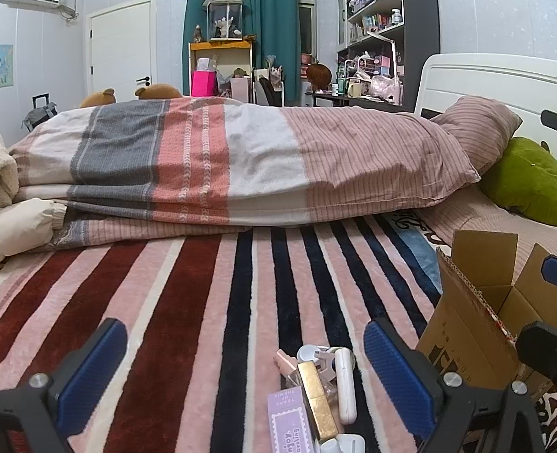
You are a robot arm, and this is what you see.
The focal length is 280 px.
Prompt: how far is the open cardboard box located at column 477, row 323 from the purple box located at column 291, row 442 in real life
[a] 19.1 centimetres
[b] 4.9 centimetres
[c] 9.7 centimetres
Response: [a]

Prompt: how far is the gold box located at column 319, row 401 from the folded striped duvet located at column 248, row 167 in real life
[a] 46.1 centimetres
[b] 213.8 centimetres
[c] 460.3 centimetres
[d] 99.3 centimetres
Response: [a]

Prompt: how far is the white tube located at column 344, row 384 from the spot at pixel column 125, row 15 in real life
[a] 1555.6 centimetres
[b] 360.5 centimetres
[c] 748.9 centimetres
[d] 3231.4 centimetres
Response: [b]

Prompt: how far is the spot at pixel column 348, row 430 from the spot at pixel column 266, row 342 in real life
[a] 15.4 centimetres
[b] 22.6 centimetres
Response: [a]

Prompt: how far is the spot at pixel column 94, row 58 from the spot at pixel column 216, row 22 in real life
[a] 246.5 centimetres
[b] 96.4 centimetres
[c] 60.3 centimetres
[d] 154.2 centimetres
Response: [d]

Prompt: how far is the spot at pixel column 317, row 101 from the spot at pixel column 150, row 329 in real life
[a] 233.4 centimetres
[b] 143.7 centimetres
[c] 379.0 centimetres
Response: [a]

Prompt: Figure out whether the purple box located at column 291, row 442 or the white tube located at column 344, row 384 is nearer the camera.
[a] the white tube
[b] the purple box
Response: [b]

Prompt: Say the depth of the folded striped duvet located at column 248, row 167.
[a] 122.8 centimetres
[b] 57.4 centimetres
Response: [b]

